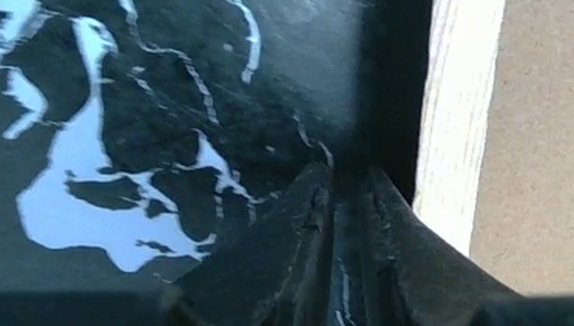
Less than 30 cm between the lens and the point at (573, 167)?

yes

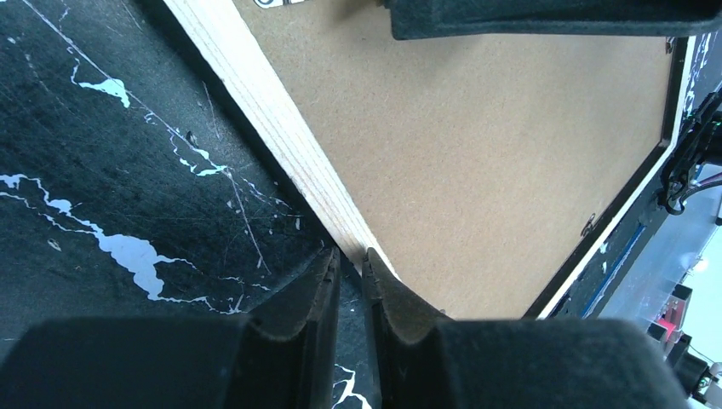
Less than 10 cm between the lens and the point at (535, 178)?

no

